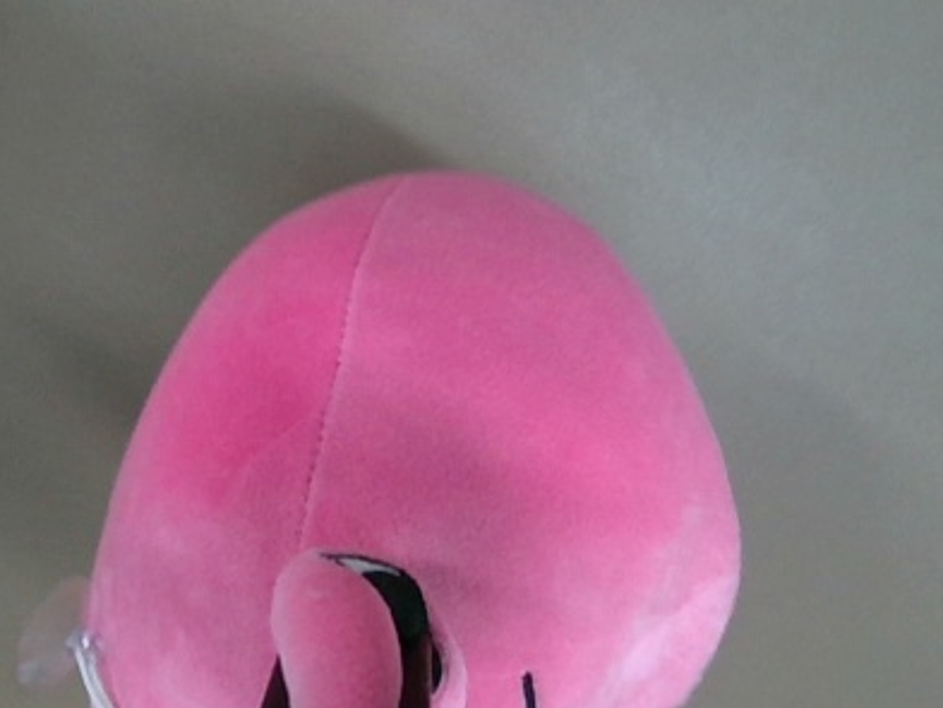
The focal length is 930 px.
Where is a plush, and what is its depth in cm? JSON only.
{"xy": [428, 382], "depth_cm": 18.9}
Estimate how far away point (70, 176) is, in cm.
41.6
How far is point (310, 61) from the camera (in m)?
0.391
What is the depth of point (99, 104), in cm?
40.7
